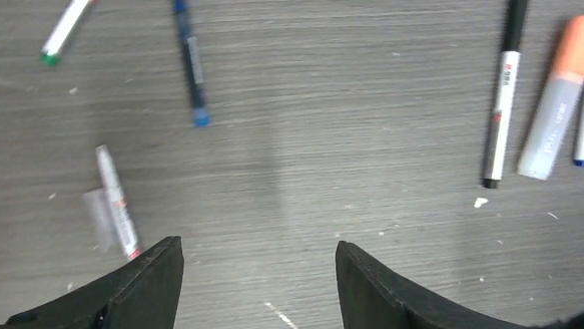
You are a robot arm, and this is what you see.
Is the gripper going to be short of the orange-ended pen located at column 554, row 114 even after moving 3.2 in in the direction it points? yes
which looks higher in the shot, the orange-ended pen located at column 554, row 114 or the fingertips the orange-ended pen located at column 554, row 114
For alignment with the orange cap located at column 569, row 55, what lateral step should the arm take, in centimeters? right 22.0 cm
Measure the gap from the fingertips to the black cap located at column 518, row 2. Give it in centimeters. 27.5 cm
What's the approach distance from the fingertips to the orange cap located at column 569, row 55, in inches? 6.9 in
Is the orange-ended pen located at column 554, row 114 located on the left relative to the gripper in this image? no
